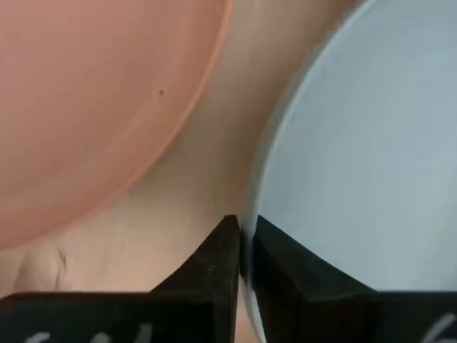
Input: What's the sideways direction that gets the gripper in line with the light blue plate at pixel (390, 151)?
A: right
B: left
Output: A
Input: In the frame, are the gripper jaws left or right of the peach plate at pixel (39, 124)?
A: left
B: right
Output: B
Input: In the direction the gripper is pointing, would moving 1.7 cm take the fingertips beyond the light blue plate at pixel (390, 151)?
A: Yes
B: No
Output: B
Input: In which vertical direction within the image would the gripper move away from the light blue plate at pixel (390, 151)?
A: up
B: down
Output: B
